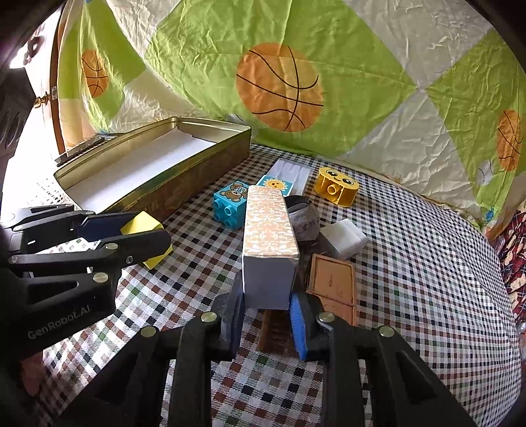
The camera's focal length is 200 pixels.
Q1. Judging by depth from the camera, is the slim box at pixel (271, 254) closer or farther than the white block at pixel (344, 239)?
A1. Closer

Q2. left or right: which way does the slim box at pixel (271, 254) go to reach the checked cloth at pixel (428, 273)?
A2. Right

Q3. When the slim box at pixel (271, 254) is moved over to the checked cloth at pixel (428, 273), does it end up farther from the camera or closer to it?
A3. Farther

Q4. From the viewpoint of the camera, is the checked cloth at pixel (428, 273) to the right or left of the white block at pixel (344, 239)?
A4. Right

Q5. Is the slim box at pixel (271, 254) narrow enough to fit between gripper fingers that open to 4 cm? (yes/no)
A5. Yes

